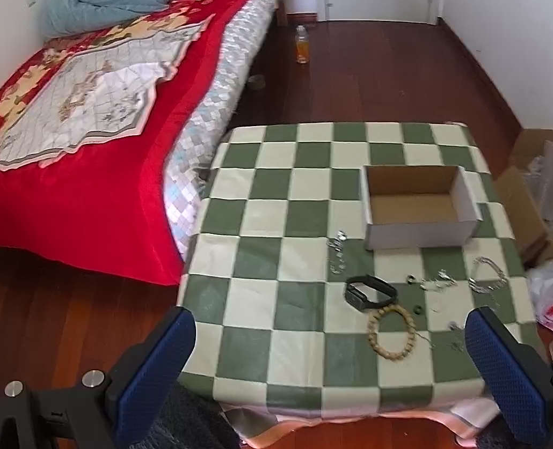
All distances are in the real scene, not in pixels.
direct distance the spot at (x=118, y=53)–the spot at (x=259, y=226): 1155 mm
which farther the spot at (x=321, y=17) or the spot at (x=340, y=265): The spot at (x=321, y=17)
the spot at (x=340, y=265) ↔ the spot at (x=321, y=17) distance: 2365 mm
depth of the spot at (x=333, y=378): 412 mm
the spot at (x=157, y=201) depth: 646 mm
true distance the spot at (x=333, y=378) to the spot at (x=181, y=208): 441 mm
